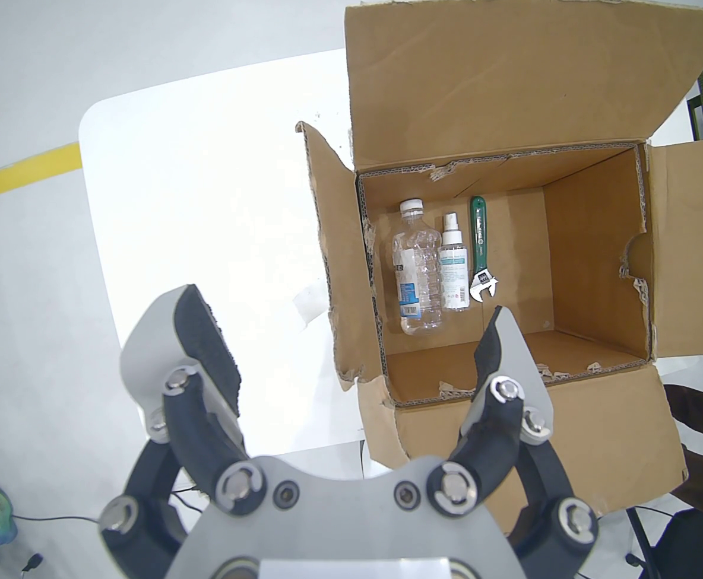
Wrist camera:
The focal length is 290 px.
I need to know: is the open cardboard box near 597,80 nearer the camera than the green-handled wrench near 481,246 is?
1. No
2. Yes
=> 2
